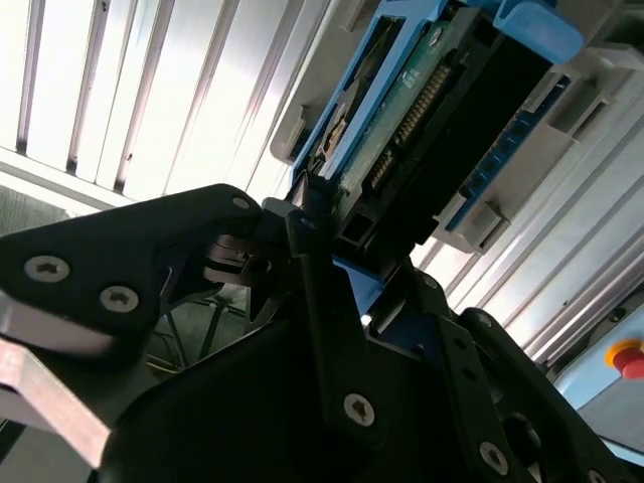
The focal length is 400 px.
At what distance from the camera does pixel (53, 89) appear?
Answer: About 30.2 cm.
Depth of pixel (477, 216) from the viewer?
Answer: About 34.5 cm.
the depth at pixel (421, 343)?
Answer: About 10.1 cm.
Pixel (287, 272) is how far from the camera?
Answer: About 9.9 cm.
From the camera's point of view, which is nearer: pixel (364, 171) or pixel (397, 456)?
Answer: Pixel (397, 456).
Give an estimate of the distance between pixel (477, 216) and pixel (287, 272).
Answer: About 28.7 cm.
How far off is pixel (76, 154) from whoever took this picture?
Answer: About 33.0 cm.
